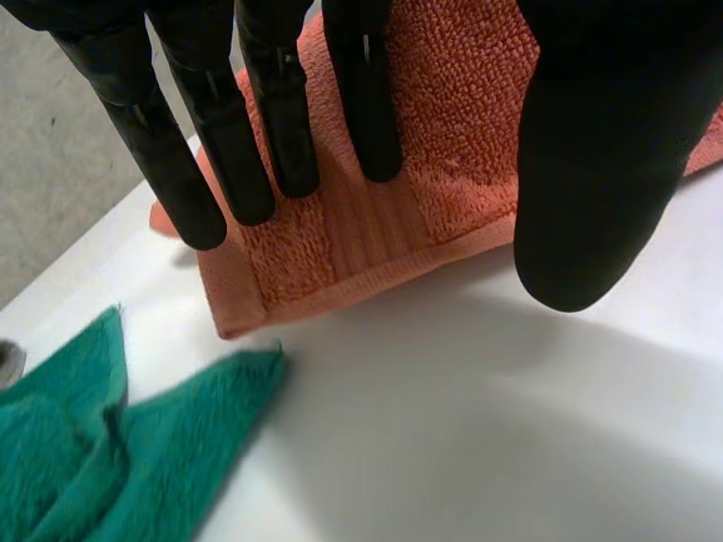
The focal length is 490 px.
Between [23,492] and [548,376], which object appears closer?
[548,376]

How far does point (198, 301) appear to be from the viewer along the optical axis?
0.249 meters

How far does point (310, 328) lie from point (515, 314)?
0.076m

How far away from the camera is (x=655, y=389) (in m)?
0.105

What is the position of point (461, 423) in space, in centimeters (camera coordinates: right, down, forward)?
(2.5, 3.9, 12.4)

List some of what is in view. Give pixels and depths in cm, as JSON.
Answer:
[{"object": "green cloth", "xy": [68, 466], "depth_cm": 16.3}]

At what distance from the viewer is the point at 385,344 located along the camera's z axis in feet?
0.514

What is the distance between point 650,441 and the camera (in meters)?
0.099

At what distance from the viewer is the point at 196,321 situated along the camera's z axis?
0.236m

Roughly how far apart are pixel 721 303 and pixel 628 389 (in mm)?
30

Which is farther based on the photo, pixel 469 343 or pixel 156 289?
pixel 156 289

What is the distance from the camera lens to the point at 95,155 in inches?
20.77

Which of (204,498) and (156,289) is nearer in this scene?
(204,498)

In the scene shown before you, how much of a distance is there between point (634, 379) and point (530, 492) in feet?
0.112

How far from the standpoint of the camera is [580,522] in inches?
3.77

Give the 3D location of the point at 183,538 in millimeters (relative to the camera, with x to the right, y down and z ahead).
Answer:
(-53, 79, 142)

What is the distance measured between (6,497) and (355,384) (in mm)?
122

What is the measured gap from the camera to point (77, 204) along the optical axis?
527 millimetres
